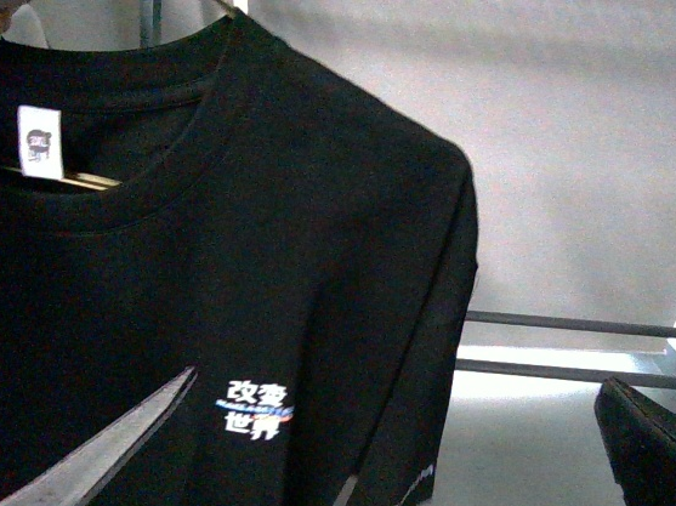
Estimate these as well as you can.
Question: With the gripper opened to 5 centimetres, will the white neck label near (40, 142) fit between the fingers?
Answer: yes

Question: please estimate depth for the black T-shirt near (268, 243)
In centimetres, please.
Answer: Roughly 25.2 centimetres.

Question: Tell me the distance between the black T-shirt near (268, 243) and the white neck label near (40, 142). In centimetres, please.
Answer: Looks like 11.8 centimetres.

